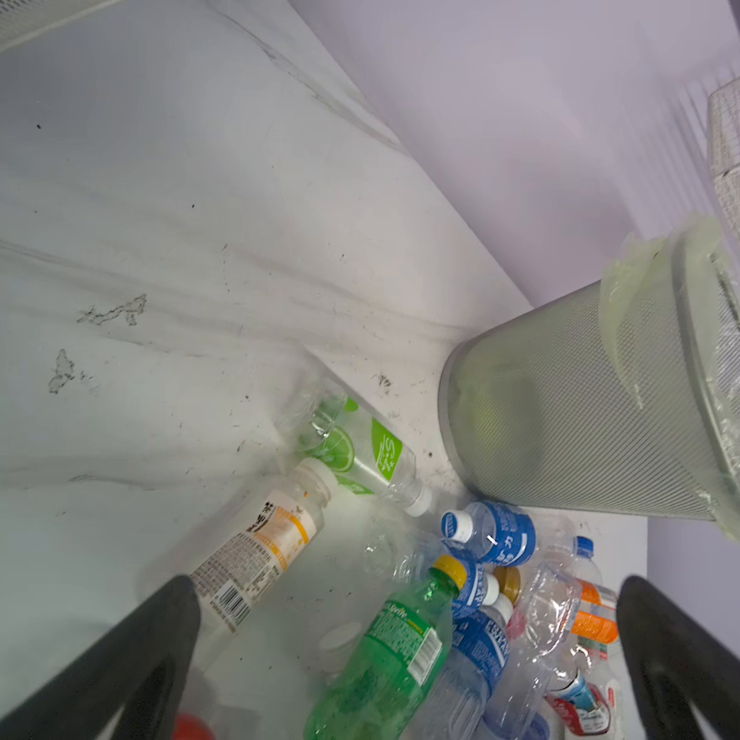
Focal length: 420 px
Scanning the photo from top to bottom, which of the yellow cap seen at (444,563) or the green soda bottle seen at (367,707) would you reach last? The green soda bottle
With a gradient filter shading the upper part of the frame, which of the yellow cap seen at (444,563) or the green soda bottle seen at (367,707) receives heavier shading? The yellow cap
